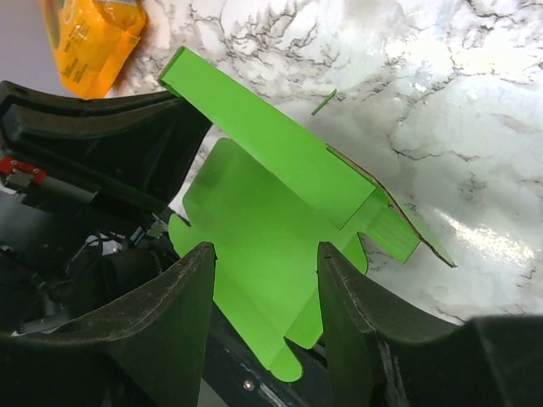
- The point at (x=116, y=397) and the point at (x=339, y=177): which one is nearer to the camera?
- Pretty sure it's the point at (x=116, y=397).
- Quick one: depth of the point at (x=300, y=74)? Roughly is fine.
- The point at (x=300, y=74) sits about 31 cm away.
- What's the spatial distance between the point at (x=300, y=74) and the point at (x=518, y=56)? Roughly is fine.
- ~15 cm
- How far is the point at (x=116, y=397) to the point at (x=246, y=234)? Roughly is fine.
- 21 cm
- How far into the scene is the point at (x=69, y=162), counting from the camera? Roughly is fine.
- It's about 20 cm away.
